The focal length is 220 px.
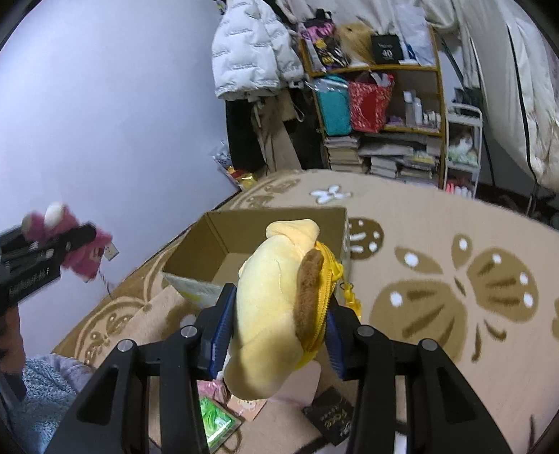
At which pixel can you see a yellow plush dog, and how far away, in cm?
[278,307], 9.1 cm

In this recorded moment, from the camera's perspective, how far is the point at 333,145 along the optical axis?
1152 millimetres

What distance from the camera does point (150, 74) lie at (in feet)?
2.873

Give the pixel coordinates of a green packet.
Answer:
(217, 422)

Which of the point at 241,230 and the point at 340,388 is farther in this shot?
the point at 241,230

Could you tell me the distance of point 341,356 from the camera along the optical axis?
6.6cm

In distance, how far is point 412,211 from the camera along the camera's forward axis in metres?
0.412

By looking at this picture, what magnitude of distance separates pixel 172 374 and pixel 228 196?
1522 millimetres

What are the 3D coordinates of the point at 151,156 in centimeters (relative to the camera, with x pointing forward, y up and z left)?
(104.8, 39.7, 71.4)

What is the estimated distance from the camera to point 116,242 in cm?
99.6

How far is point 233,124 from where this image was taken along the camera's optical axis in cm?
112.9

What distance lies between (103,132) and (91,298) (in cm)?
93.1

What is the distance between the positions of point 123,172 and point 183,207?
449 millimetres

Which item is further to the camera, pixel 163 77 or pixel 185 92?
pixel 185 92

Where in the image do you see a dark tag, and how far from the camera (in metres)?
[332,418], 0.162 metres

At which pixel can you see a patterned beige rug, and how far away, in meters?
(458, 281), 0.254 meters

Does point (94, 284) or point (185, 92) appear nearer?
point (94, 284)

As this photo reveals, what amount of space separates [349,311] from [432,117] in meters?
1.198

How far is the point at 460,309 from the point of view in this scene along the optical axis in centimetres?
22.1

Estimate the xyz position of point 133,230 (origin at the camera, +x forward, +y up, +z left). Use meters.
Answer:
(1.065, -0.014, 0.829)

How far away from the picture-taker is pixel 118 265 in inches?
40.30
